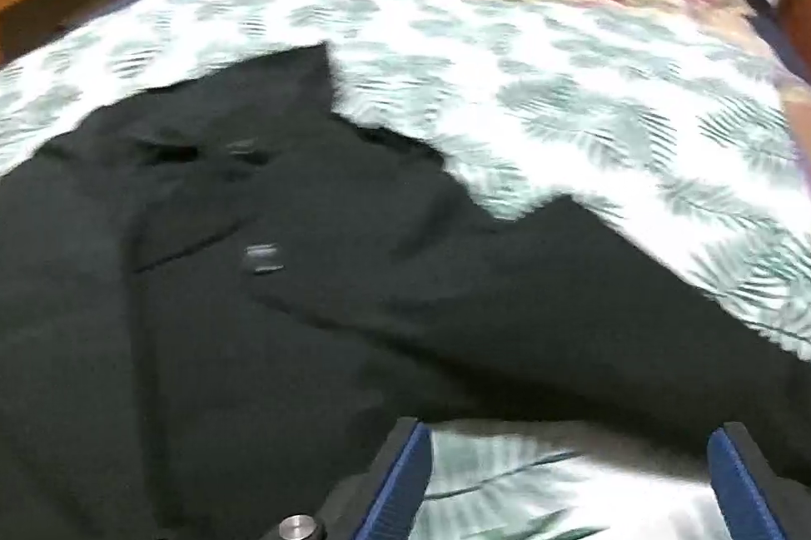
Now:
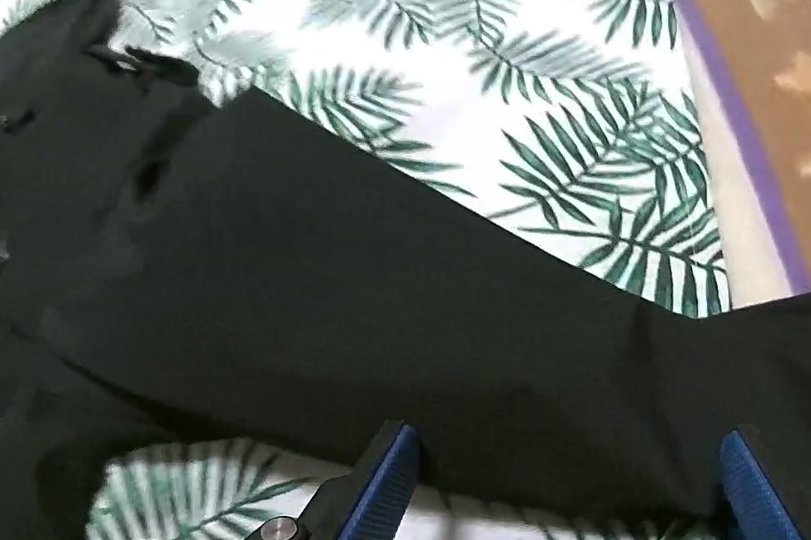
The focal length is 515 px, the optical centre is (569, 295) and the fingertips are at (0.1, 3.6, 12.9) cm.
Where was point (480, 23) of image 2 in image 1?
[655, 161]
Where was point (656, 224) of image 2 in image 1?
[791, 318]
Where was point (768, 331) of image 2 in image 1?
out of view
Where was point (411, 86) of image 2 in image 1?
[615, 206]
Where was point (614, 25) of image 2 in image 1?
[754, 175]
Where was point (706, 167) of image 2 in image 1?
out of view
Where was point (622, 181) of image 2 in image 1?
[767, 289]
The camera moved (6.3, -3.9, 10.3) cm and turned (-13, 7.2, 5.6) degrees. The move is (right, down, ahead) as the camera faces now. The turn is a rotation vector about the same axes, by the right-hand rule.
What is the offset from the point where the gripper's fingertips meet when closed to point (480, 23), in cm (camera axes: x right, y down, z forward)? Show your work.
Same point in image 1: (655, 161)
Lens distortion: too large to triangulate
Estimated depth ≈ 28.8 cm
Right of the camera ≈ -5.6 cm
Down from the camera ≈ -17.1 cm
From the fingertips = (right, down, depth) − fingertips = (-5.6, -17.1, 28.8) − (0.1, 3.6, 12.9) = (-5.7, -20.7, 15.9) cm
Between the fingers? no
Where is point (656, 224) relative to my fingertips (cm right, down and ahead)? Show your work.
Same point in image 1: (791, 318)
Lens distortion: too large to triangulate
Estimated depth ≈ 22.1 cm
Right of the camera = (x − centre x) × depth / focal length = (656 − 569) × 22.1 / 515 = 3.7 cm
Down from the camera = (y − centre y) × depth / focal length = (224 − 295) × 22.1 / 515 = -3.0 cm
From the fingertips = (right, down, depth) − fingertips = (3.7, -3.0, 22.1) − (0.1, 3.6, 12.9) = (3.6, -6.6, 9.2) cm
Between the fingers? no
